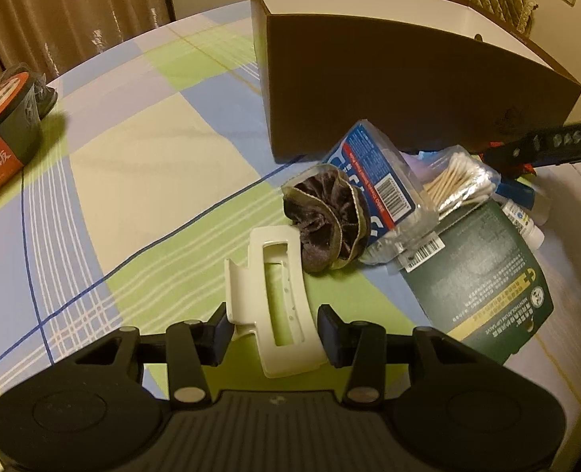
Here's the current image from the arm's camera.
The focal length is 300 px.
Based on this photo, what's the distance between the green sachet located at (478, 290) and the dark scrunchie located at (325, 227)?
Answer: ~4.3 in.
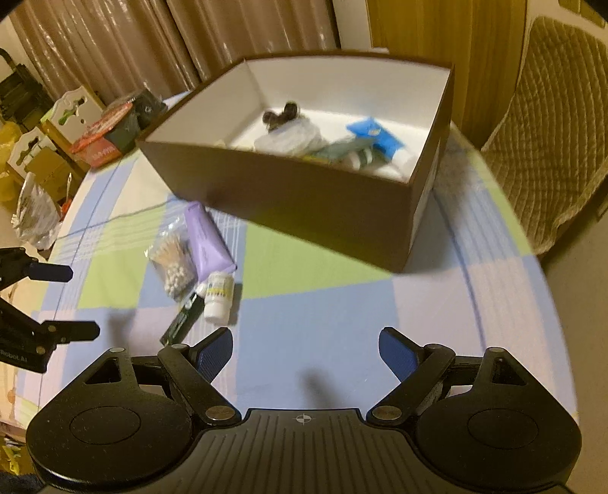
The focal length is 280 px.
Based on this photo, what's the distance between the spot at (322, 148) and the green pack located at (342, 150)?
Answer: ~2.1 in.
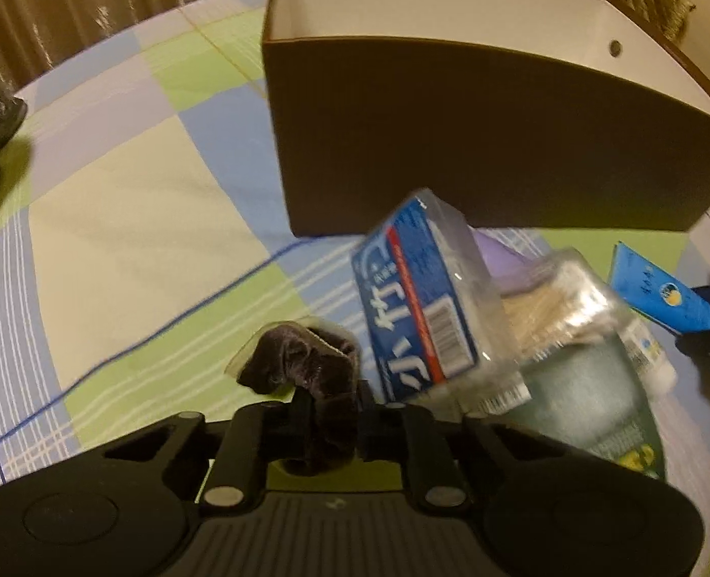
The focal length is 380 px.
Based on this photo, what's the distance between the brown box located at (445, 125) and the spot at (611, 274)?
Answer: ~6.2 in.
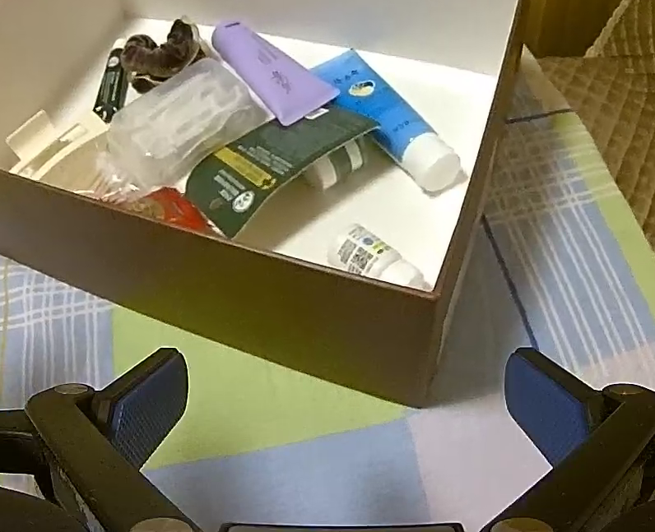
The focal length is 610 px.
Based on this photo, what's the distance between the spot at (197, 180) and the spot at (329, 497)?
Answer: ~8.0 in.
